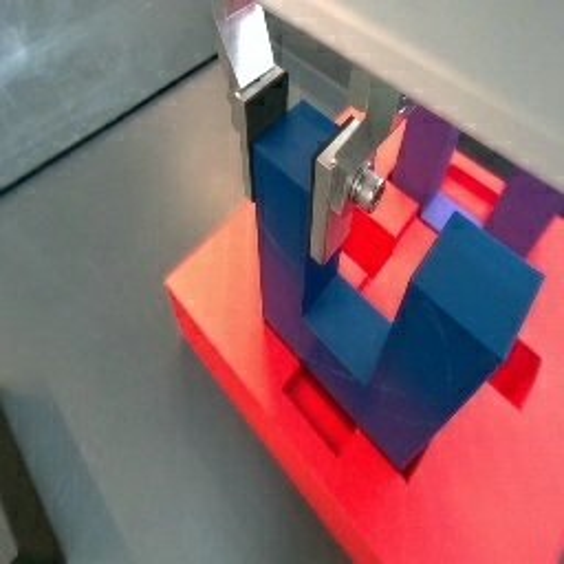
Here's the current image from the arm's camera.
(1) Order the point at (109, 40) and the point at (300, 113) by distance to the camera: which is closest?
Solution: the point at (300, 113)
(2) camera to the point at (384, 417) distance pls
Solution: roughly 6in
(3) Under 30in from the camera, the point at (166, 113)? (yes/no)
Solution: yes
